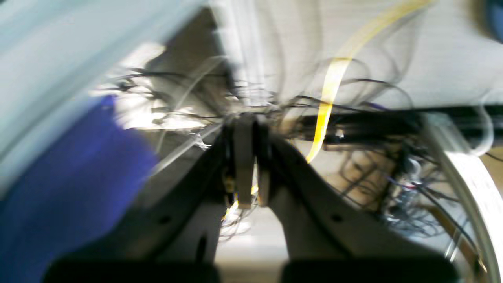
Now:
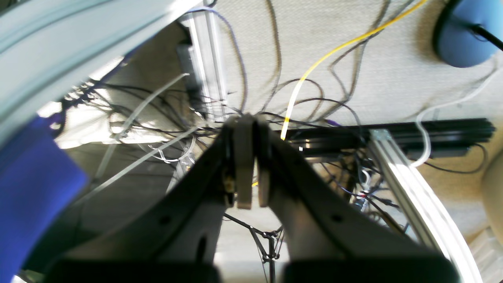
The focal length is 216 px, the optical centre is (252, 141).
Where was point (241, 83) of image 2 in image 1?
[279, 64]
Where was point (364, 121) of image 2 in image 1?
[420, 104]
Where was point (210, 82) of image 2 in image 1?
[246, 65]
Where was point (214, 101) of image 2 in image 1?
[251, 85]
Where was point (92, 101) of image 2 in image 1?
[135, 89]
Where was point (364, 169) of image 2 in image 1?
[413, 158]
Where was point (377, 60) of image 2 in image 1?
[437, 32]
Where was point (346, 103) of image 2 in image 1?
[396, 85]
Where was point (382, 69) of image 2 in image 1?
[443, 43]
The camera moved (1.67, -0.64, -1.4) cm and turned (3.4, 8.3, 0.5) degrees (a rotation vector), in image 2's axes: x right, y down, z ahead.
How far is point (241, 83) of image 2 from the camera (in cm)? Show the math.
Same point in image 1: (279, 64)
Lens distortion: small
With the camera's turn undone = (279, 64) rotated by (-3.4, -8.3, -0.5) degrees = (247, 79)
Shift in x = 247 − 241 = 6 px, too small to triangulate
Estimated depth ≈ 67.1 cm
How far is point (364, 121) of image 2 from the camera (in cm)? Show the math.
Same point in image 1: (420, 104)
Lens distortion: small
With the camera's turn undone = (420, 104) rotated by (-3.4, -8.3, -0.5) degrees = (373, 119)
Shift in x = 373 − 364 = 9 px, too small to triangulate
Estimated depth ≈ 73.7 cm
